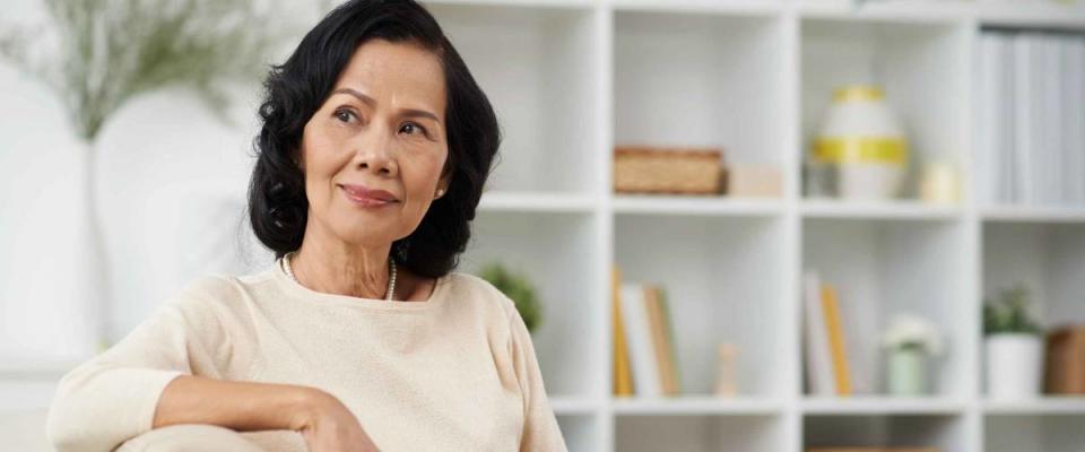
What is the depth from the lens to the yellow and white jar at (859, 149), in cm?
581.9
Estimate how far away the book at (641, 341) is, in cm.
554.2
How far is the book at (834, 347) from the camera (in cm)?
571.6
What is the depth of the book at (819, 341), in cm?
566.4
